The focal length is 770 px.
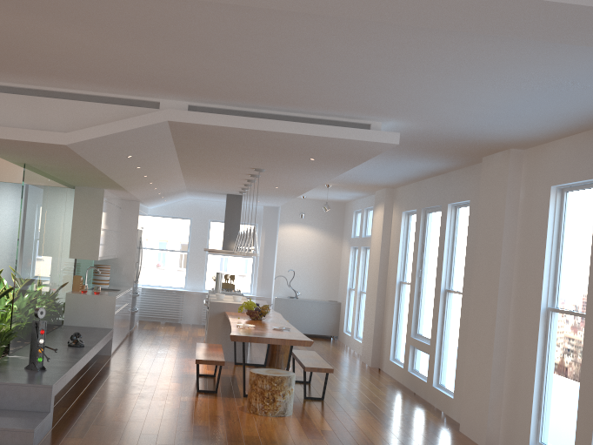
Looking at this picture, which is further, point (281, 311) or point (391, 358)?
point (281, 311)

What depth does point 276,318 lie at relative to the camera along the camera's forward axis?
10.5m

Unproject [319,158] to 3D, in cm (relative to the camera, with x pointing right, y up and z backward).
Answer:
(22, 61, -734)

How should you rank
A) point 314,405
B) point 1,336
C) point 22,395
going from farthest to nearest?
point 314,405 > point 1,336 > point 22,395

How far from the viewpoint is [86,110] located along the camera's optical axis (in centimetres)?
593

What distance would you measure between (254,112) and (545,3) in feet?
11.2

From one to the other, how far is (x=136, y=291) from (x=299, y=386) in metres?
5.28

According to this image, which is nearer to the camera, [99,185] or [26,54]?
[26,54]

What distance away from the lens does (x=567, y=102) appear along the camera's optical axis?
496 centimetres

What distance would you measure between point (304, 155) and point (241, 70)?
2458mm

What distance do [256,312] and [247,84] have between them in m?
5.06

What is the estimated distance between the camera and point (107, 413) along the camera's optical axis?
7.00 metres

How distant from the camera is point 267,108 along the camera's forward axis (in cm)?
602

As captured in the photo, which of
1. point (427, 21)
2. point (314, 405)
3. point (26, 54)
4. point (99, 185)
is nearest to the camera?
point (427, 21)

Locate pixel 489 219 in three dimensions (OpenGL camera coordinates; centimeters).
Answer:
(182, 3, -731)

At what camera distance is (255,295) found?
15.8m

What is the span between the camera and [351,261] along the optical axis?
14632mm

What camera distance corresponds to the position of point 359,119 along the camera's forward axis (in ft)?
20.3

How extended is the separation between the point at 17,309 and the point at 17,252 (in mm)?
610

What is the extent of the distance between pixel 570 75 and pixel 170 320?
12.3 metres

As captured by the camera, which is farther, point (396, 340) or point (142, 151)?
point (396, 340)

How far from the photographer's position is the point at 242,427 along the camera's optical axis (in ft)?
22.7

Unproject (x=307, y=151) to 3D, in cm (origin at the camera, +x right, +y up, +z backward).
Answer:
(10, 63, -698)
